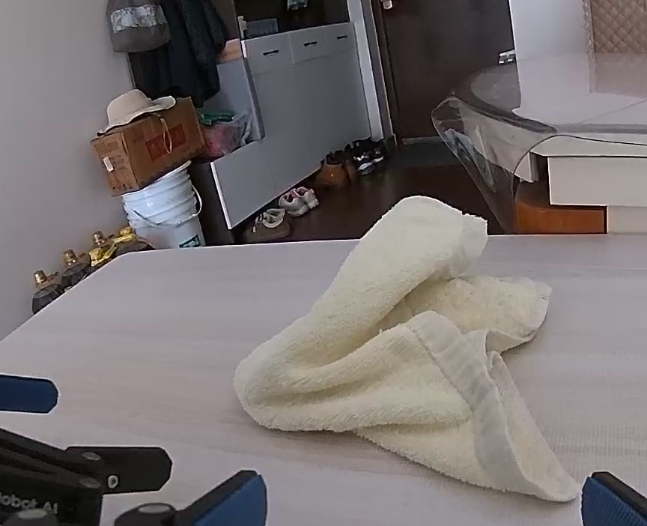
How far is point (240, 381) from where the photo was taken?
29.7 centimetres

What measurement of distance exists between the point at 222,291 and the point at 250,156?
2185 millimetres

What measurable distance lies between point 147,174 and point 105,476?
205.3 cm

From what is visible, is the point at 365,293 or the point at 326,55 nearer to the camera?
the point at 365,293

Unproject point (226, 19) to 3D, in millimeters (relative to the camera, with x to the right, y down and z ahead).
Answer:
(-494, -1162, 2459)

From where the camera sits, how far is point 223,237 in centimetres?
248.8

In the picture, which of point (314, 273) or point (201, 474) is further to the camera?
point (314, 273)

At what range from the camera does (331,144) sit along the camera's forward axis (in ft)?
10.60

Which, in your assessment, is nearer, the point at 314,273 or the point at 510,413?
the point at 510,413

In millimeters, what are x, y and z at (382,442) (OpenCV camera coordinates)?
(26, 83, 247)

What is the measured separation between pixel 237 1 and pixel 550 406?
278.5cm

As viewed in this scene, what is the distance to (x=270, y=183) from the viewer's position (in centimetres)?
272.8

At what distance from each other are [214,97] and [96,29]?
0.68m

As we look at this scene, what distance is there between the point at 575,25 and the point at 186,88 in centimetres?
165.6

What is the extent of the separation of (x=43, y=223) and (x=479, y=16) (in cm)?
271.9

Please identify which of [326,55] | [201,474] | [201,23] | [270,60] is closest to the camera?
[201,474]

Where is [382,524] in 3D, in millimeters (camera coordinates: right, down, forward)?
(22, 106, 208)

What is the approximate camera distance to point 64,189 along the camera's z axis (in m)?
2.05

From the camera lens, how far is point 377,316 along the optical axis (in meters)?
0.29

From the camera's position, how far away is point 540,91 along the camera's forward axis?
556mm

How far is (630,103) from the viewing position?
0.45 m

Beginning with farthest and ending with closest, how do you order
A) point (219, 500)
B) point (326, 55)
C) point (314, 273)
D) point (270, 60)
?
1. point (326, 55)
2. point (270, 60)
3. point (314, 273)
4. point (219, 500)

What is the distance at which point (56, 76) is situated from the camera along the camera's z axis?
6.533ft
